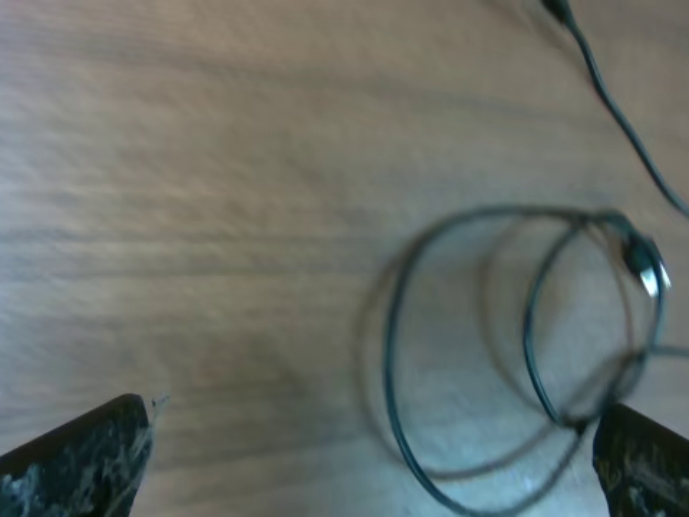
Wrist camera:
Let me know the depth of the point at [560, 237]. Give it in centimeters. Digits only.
21

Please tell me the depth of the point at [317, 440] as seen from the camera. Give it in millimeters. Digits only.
174

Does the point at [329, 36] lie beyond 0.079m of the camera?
yes

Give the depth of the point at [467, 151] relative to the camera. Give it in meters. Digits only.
0.19

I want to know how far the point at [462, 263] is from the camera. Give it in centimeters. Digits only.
19

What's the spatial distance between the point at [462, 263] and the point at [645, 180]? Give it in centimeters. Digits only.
12

